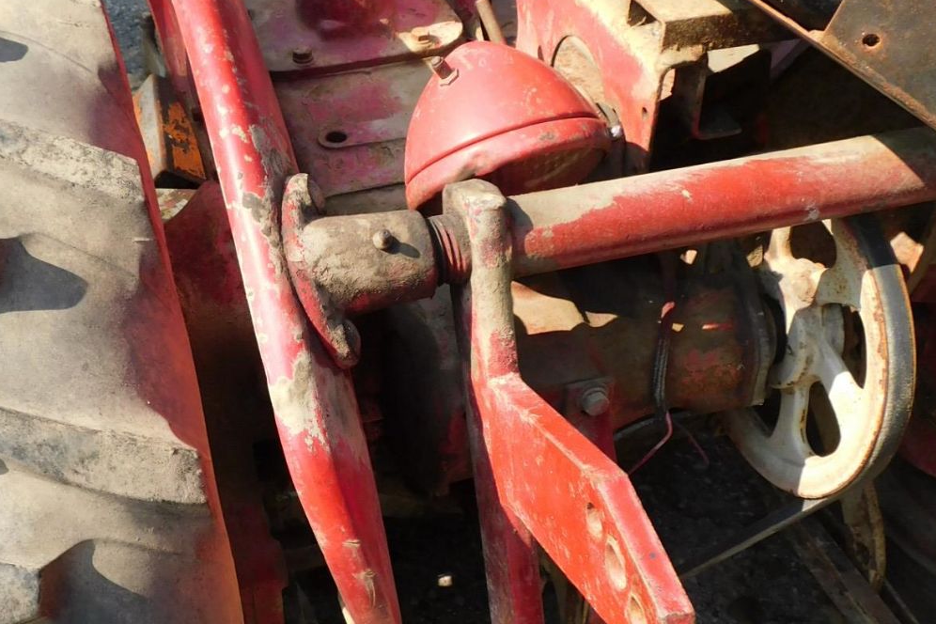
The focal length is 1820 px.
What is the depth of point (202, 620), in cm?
142.1
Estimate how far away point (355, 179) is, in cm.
192.7
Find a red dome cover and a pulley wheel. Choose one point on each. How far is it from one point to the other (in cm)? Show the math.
Red dome cover: at (500, 126), depth: about 157.6 cm
Pulley wheel: at (830, 359), depth: about 169.7 cm
Offset across the image: about 38.0 cm
Depth offset = 169.7 - 157.6 = 12.1 cm
Total distance = sqrt(offset across the image^2 + depth offset^2) = sqrt(38.0^2 + 12.1^2) = 39.9 cm
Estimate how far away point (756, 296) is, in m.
1.76
